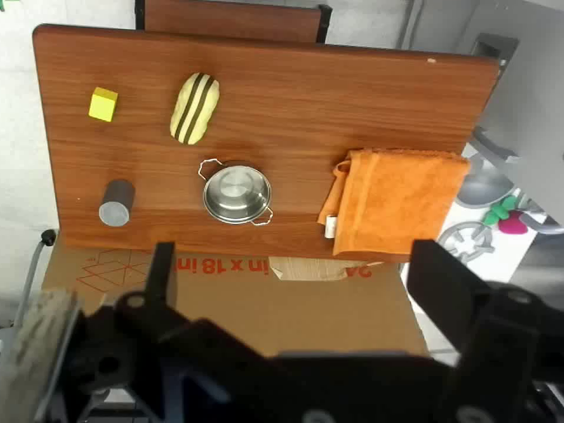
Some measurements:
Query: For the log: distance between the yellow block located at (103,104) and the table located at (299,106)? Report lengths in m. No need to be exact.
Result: 0.26 m
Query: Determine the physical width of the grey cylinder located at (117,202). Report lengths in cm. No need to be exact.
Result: 4 cm
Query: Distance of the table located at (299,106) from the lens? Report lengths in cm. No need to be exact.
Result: 58 cm
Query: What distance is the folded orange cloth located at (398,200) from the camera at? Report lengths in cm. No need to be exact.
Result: 62 cm
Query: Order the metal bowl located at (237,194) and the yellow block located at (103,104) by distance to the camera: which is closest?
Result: the yellow block
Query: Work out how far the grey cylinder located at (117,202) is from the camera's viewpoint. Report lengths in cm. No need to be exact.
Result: 62 cm
